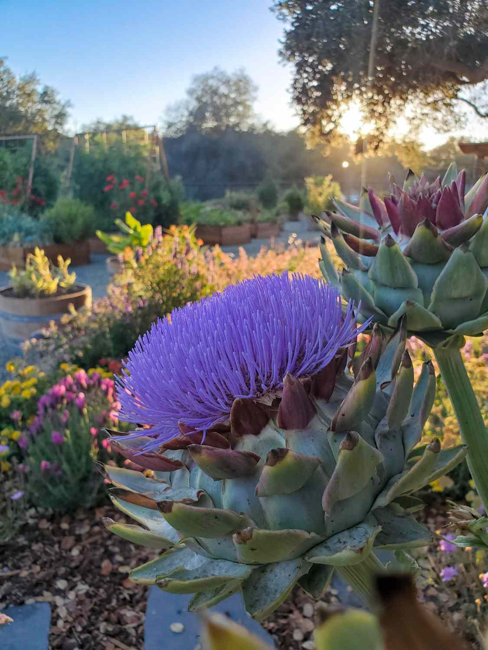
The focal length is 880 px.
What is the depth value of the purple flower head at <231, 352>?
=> 0.391 metres.
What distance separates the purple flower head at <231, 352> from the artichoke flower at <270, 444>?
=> 0.046 metres.
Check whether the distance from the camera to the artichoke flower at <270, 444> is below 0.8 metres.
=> Yes.
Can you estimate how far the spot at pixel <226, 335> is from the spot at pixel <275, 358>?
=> 0.026 metres.
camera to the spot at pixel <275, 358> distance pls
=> 0.384 metres.
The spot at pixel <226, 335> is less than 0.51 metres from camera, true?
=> Yes.
